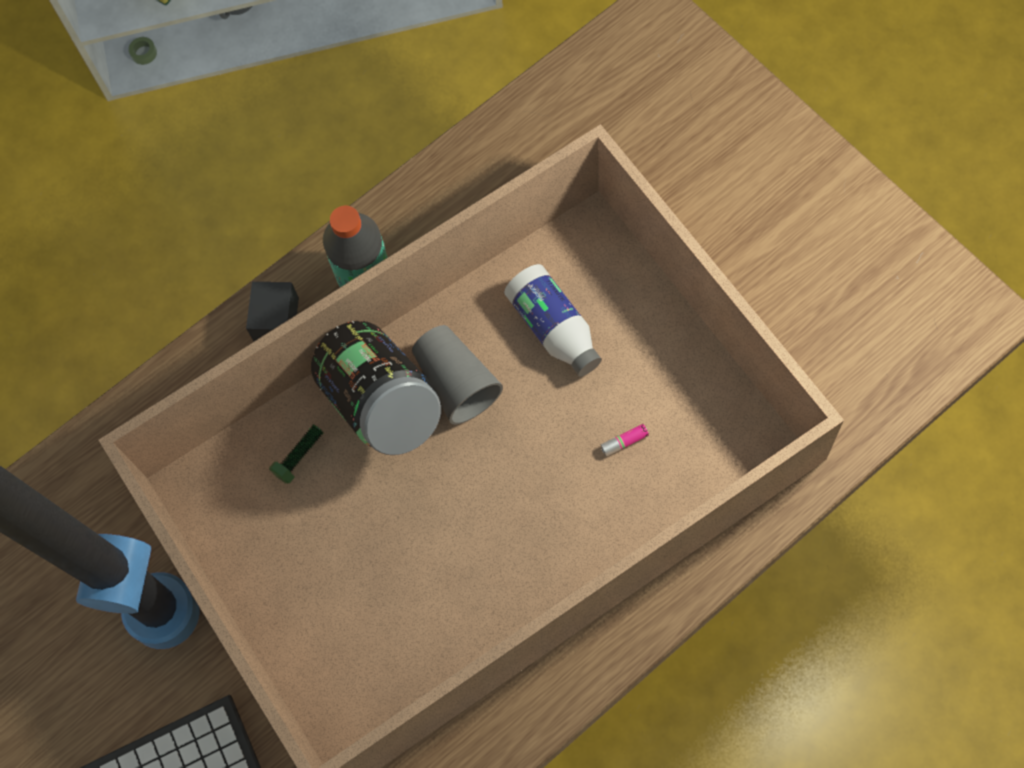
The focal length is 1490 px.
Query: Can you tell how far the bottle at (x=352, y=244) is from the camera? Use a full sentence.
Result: Judging by eye, the bottle at (x=352, y=244) is 1.52 m from the camera.
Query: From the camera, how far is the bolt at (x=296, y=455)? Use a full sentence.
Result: The camera is separated from the bolt at (x=296, y=455) by 1.55 m.
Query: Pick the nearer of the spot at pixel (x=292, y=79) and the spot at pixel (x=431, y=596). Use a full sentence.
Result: Checking the spot at pixel (x=292, y=79) against the spot at pixel (x=431, y=596), the one with less depth is the spot at pixel (x=431, y=596).
